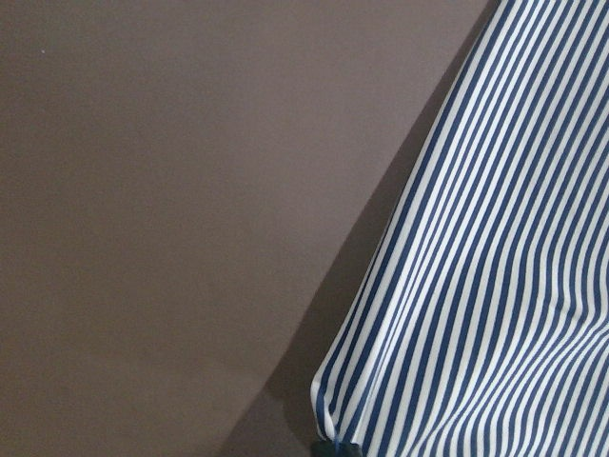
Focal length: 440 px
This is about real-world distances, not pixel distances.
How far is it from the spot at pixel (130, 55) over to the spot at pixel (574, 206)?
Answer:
Roughly 21.8 cm.
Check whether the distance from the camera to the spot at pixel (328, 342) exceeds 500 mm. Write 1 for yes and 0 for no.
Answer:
0
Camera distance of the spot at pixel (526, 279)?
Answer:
Roughly 20.2 cm.
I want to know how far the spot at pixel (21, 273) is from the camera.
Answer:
Roughly 18.3 cm.
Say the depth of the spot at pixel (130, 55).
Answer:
Roughly 19.7 cm.
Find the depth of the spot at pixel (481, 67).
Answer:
Roughly 21.5 cm.
